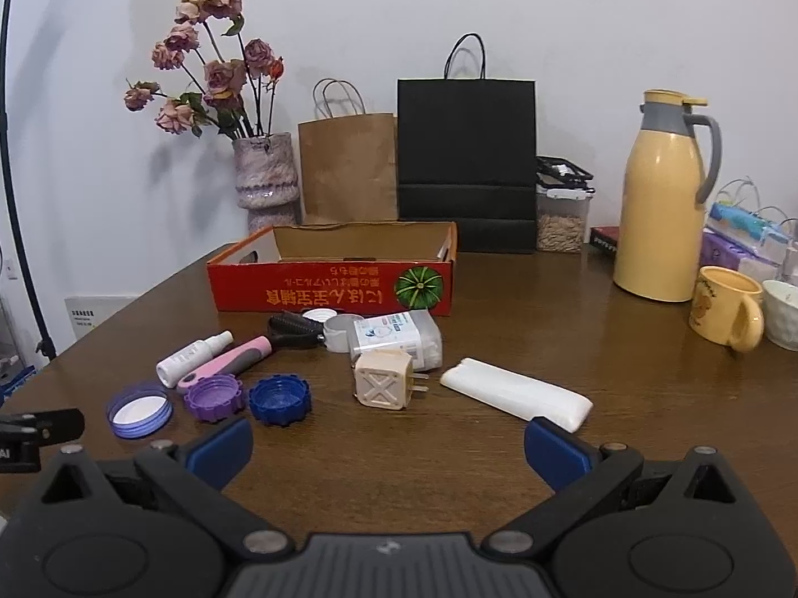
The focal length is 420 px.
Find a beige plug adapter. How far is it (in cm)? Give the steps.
Location: (384, 379)
Edge pixels: (391, 349), (391, 409)
Apparent size = 409 - 349 = 60 px
Actual size ≈ 5.0 cm
Depth = focal length * actual size / apparent size = 420 * 5.0 / 60 = 35.0 cm
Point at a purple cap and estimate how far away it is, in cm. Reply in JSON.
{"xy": [214, 397], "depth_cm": 34.4}
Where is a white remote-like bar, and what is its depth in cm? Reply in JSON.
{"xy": [518, 393], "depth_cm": 32.8}
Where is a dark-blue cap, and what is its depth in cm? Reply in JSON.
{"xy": [280, 400], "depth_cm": 33.9}
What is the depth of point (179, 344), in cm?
46.8
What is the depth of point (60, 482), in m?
0.062
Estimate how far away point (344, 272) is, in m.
0.497
